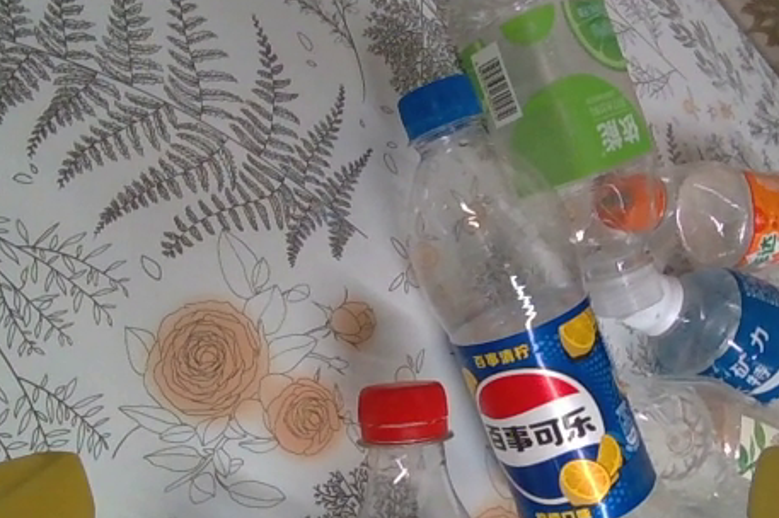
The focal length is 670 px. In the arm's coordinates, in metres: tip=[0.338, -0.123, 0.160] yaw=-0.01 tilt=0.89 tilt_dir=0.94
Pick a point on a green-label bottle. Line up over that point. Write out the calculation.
Green-label bottle: pixel (553, 86)
Where the gripper would land: (149, 436)
Error right in the image ≈ 0.135 m
Error up in the image ≈ 0.134 m
Image right, in the arm's axes = (cos(yaw), sin(yaw)) = (cos(-0.01), sin(-0.01)) = (1.000, -0.010)
Image up, in the arm's axes = (-sin(yaw), cos(yaw)) = (0.010, 1.000)
Move = error right × image right + error up × image up = 0.135 × (1.000, -0.010) + 0.134 × (0.010, 1.000) = (0.136, 0.133) m
New position = tip + move = (0.338, -0.123) + (0.136, 0.133) = (0.474, 0.010) m
Distance to move = √(0.136² + 0.133²) = 0.190 m
Lined up before the move (within 0.02 m)? 0.190 ≥ 0.02, so no
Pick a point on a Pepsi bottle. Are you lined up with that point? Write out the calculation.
Pepsi bottle: pixel (537, 409)
Where the gripper would land: (149, 436)
Error right in the image ≈ 0.119 m
Error up in the image ≈ 0.006 m
Image right, in the arm's axes = (cos(yaw), sin(yaw)) = (cos(-0.01), sin(-0.01)) = (1.000, -0.010)
Image up, in the arm's axes = (-sin(yaw), cos(yaw)) = (0.010, 1.000)
Move = error right × image right + error up × image up = 0.119 × (1.000, -0.010) + 0.006 × (0.010, 1.000) = (0.119, 0.005) m
New position = tip + move = (0.338, -0.123) + (0.119, 0.005) = (0.457, -0.118) m
Distance to move = √(0.119² + 0.005²) = 0.119 m
Lined up (within 0.02 m)? 0.119 ≥ 0.02, so no
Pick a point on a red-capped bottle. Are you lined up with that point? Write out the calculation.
Red-capped bottle: pixel (409, 510)
Where the gripper would land: (149, 436)
Error right in the image ≈ 0.073 m
Error up in the image ≈ -0.024 m
Image right, in the arm's axes = (cos(yaw), sin(yaw)) = (cos(-0.01), sin(-0.01)) = (1.000, -0.010)
Image up, in the arm's axes = (-sin(yaw), cos(yaw)) = (0.010, 1.000)
Move = error right × image right + error up × image up = 0.073 × (1.000, -0.010) + (-0.024) × (0.010, 1.000) = (0.073, -0.025) m
New position = tip + move = (0.338, -0.123) + (0.073, -0.025) = (0.411, -0.148) m
Distance to move = √(0.073² + (-0.025)²) = 0.077 m
Lined up (within 0.02 m)? 0.077 ≥ 0.02, so no
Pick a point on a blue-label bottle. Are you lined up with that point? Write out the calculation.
Blue-label bottle: pixel (757, 356)
Where the gripper would land: (149, 436)
Error right in the image ≈ 0.259 m
Error up in the image ≈ 0.028 m
Image right, in the arm's axes = (cos(yaw), sin(yaw)) = (cos(-0.01), sin(-0.01)) = (1.000, -0.010)
Image up, in the arm's axes = (-sin(yaw), cos(yaw)) = (0.010, 1.000)
Move = error right × image right + error up × image up = 0.259 × (1.000, -0.010) + 0.028 × (0.010, 1.000) = (0.259, 0.025) m
New position = tip + move = (0.338, -0.123) + (0.259, 0.025) = (0.597, -0.098) m
Distance to move = √(0.259² + 0.025²) = 0.260 m
Lined up (within 0.02 m)? 0.260 ≥ 0.02, so no
